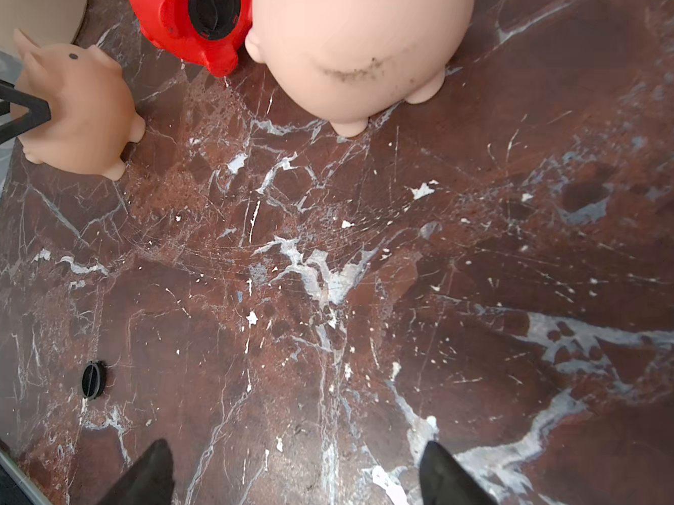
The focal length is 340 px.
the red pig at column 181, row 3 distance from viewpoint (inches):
9.4
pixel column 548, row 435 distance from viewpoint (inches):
6.6
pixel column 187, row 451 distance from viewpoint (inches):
9.8
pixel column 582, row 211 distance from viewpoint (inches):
7.1
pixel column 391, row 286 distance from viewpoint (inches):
8.3
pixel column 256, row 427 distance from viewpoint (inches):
9.0
